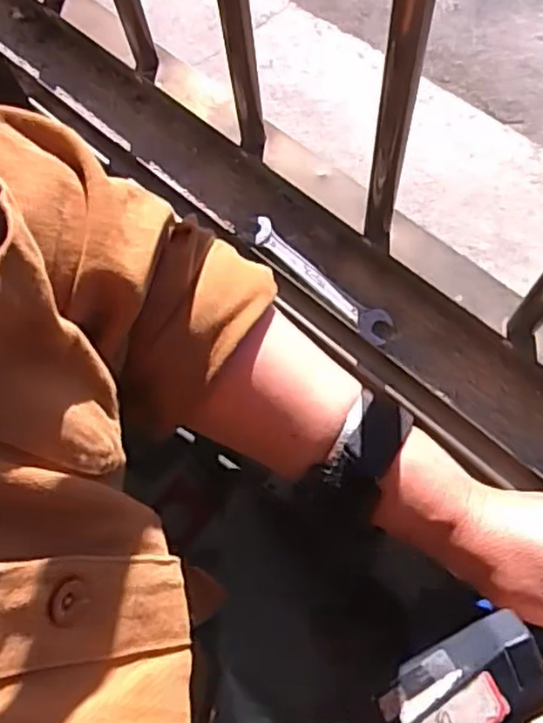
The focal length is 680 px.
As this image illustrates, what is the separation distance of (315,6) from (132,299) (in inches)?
87.09

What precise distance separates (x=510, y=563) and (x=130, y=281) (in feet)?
0.673

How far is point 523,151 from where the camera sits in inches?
65.76

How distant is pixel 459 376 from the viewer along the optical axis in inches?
18.59

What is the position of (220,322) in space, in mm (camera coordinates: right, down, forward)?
(-23, -19, 304)

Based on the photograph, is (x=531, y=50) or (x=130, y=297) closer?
(x=130, y=297)

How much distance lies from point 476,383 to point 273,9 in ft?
5.478

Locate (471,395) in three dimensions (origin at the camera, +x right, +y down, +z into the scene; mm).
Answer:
(137, 21, 468)

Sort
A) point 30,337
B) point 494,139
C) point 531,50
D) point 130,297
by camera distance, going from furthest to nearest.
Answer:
point 531,50 → point 494,139 → point 130,297 → point 30,337

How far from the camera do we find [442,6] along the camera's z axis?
7.099ft

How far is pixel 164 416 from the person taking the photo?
0.338 m

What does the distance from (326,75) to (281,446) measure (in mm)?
1679

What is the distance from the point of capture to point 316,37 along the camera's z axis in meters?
1.773

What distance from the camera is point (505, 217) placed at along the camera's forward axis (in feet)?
5.410

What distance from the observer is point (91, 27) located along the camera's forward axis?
55.7 centimetres

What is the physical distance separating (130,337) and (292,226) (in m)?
0.234

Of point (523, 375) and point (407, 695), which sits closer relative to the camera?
point (407, 695)

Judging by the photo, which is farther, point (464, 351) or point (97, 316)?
point (464, 351)

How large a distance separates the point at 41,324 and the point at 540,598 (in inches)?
9.32

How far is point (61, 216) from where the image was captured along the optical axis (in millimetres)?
276

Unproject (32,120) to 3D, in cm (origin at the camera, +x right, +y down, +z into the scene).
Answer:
(-10.8, -10.9, 29.6)

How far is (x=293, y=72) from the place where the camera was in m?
1.788

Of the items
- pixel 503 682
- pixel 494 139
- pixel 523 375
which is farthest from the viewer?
pixel 494 139
